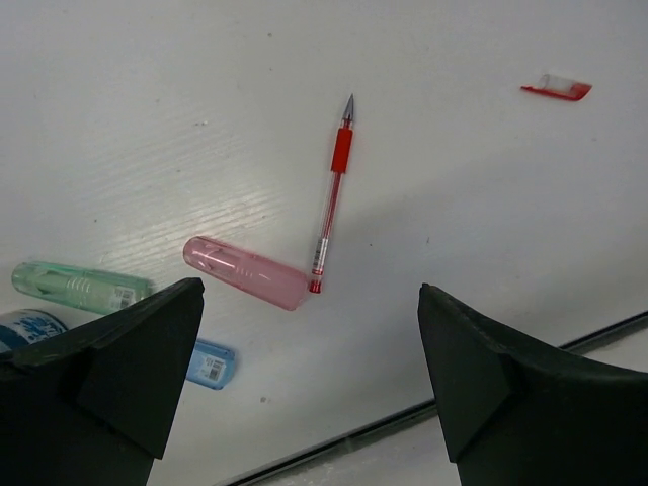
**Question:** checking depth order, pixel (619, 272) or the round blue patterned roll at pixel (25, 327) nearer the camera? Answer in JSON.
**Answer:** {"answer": "round blue patterned roll at pixel (25, 327)"}

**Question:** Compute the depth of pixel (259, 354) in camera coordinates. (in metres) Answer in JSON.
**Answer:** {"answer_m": 0.277}

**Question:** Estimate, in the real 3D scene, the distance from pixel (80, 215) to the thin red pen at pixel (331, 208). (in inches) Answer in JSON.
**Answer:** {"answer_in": 6.6}

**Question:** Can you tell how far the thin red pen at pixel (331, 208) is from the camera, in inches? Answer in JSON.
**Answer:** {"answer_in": 10.8}

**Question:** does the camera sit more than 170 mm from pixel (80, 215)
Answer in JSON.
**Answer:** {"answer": true}

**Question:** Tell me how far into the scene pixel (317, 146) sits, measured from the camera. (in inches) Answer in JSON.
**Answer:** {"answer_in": 10.8}

